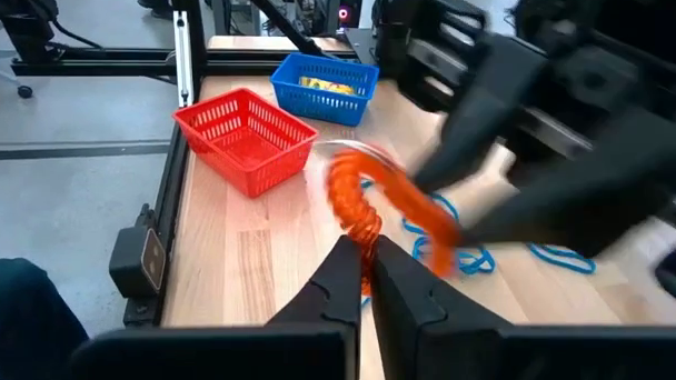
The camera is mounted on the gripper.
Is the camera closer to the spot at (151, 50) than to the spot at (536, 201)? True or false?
False
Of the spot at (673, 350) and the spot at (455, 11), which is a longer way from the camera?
spot at (455, 11)
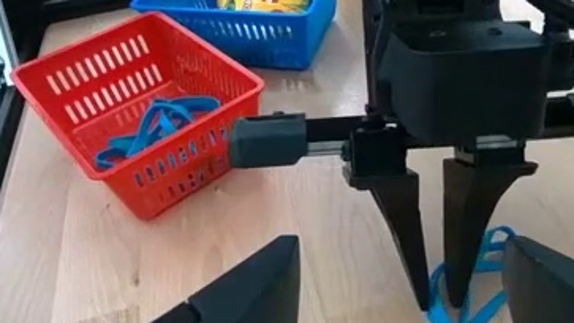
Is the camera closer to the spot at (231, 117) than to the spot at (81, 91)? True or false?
True
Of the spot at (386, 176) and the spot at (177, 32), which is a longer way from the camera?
spot at (177, 32)
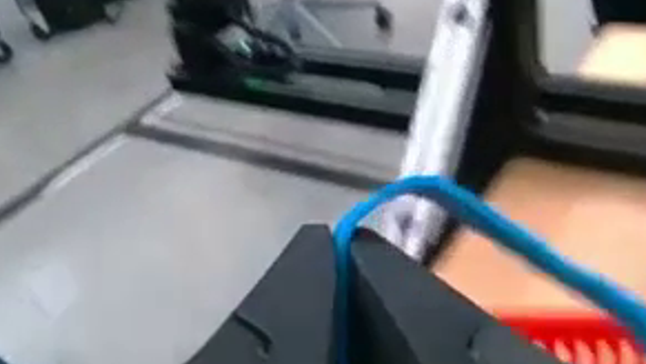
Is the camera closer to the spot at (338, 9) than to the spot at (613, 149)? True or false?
False
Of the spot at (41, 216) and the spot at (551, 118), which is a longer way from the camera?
spot at (41, 216)
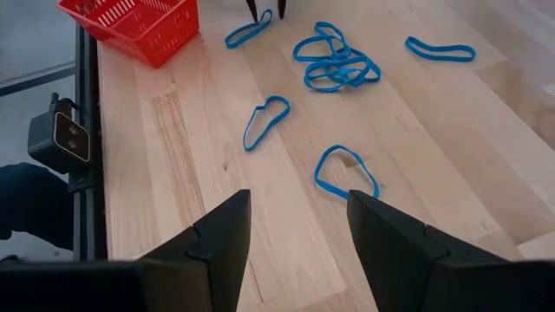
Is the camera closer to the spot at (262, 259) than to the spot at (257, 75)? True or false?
True
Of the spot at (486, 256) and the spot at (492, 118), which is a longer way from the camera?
spot at (492, 118)
